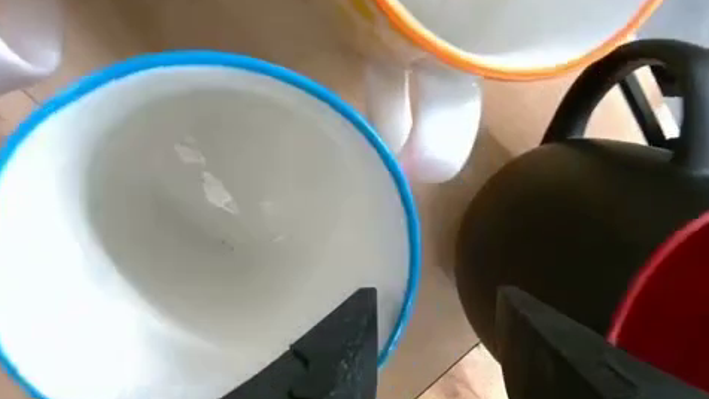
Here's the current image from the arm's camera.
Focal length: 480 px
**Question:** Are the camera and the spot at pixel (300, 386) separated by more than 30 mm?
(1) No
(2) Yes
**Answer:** 2

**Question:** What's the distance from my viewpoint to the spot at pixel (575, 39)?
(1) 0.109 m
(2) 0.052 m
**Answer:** 1

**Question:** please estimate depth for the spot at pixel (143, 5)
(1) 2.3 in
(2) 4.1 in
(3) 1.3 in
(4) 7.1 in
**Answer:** 4

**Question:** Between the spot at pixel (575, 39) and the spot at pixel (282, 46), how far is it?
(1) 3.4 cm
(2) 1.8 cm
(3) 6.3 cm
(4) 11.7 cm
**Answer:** 4

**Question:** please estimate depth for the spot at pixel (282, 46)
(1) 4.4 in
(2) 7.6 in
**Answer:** 2

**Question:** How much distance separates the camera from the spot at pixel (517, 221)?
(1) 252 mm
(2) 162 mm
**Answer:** 2

